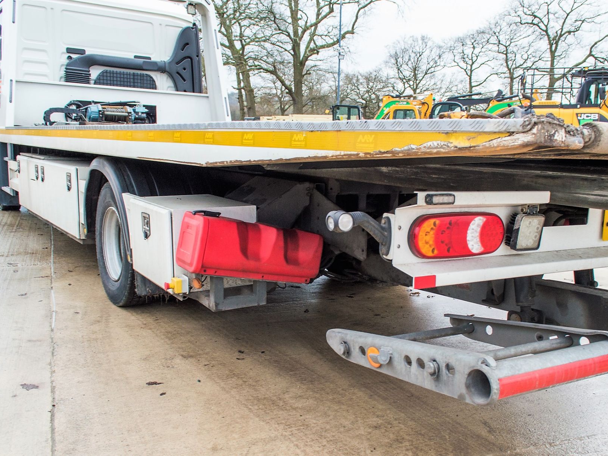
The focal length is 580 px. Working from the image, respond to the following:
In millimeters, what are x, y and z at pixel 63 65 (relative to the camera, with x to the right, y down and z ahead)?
(-2572, -1745, 6272)

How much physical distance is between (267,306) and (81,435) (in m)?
2.01

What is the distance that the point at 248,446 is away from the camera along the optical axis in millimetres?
2348

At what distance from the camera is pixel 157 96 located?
6503 millimetres

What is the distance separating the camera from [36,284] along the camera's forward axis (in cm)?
468

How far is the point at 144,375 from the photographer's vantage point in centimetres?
302

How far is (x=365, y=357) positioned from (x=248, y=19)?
23560 mm

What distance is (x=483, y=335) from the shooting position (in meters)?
2.49

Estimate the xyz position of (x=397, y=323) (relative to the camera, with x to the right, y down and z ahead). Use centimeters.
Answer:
(64, 66, 394)

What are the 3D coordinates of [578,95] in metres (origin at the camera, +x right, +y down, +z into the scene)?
(6.28, -3.04, 12.98)

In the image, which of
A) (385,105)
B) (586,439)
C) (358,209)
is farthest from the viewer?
(385,105)

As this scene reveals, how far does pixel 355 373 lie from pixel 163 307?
1678 millimetres

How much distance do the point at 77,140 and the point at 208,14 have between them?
2.61m

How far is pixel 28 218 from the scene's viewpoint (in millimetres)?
8001

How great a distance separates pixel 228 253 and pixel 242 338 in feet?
3.53

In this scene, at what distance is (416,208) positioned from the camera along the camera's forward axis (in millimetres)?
2068

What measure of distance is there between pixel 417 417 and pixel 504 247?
921mm

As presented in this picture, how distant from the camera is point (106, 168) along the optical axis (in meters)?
3.83

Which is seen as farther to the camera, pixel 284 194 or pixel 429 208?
pixel 284 194

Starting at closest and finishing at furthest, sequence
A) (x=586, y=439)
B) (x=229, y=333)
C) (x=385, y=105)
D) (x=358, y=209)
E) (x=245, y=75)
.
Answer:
1. (x=586, y=439)
2. (x=358, y=209)
3. (x=229, y=333)
4. (x=385, y=105)
5. (x=245, y=75)

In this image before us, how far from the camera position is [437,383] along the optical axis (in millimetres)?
1749

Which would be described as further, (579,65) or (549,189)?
(579,65)

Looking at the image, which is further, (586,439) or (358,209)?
(358,209)
